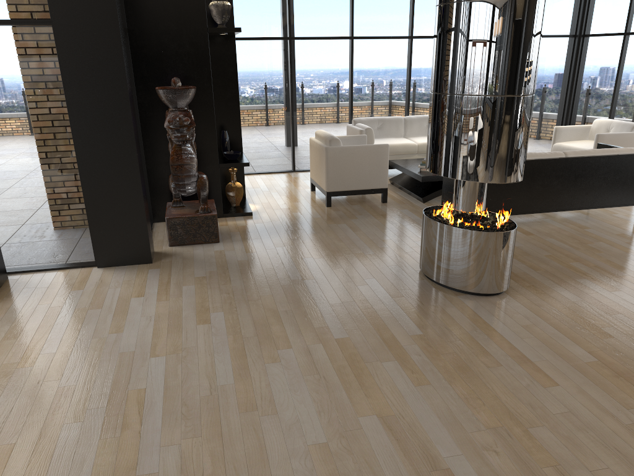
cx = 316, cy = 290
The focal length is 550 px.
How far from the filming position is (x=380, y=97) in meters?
9.03

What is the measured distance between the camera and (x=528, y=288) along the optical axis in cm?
442

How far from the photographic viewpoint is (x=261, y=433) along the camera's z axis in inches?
109

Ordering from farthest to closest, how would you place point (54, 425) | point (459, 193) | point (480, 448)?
1. point (459, 193)
2. point (54, 425)
3. point (480, 448)

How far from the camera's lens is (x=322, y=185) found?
22.9 feet

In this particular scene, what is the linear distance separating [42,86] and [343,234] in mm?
3072

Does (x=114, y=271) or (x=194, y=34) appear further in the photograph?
(x=194, y=34)

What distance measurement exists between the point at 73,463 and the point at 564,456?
2.31 m

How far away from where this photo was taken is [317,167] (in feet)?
23.7

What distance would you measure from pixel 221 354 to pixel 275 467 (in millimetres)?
1141

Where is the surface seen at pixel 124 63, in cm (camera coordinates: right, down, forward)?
(-156, -184, 445)

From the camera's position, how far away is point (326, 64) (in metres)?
8.65

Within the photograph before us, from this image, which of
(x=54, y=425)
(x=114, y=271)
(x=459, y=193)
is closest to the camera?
(x=54, y=425)

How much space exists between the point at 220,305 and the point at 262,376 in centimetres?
112

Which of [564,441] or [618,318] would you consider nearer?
[564,441]

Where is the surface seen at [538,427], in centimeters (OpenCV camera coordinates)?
(113, 69, 277)

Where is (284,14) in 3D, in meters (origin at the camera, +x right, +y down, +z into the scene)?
(-0.49, -4.16, 8.25)

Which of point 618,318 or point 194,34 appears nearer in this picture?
point 618,318

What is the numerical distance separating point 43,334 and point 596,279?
4.33m

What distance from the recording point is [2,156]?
15.0ft

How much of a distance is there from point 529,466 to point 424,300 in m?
1.88

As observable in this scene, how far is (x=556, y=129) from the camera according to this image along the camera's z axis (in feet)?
27.0

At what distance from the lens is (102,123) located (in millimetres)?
4560
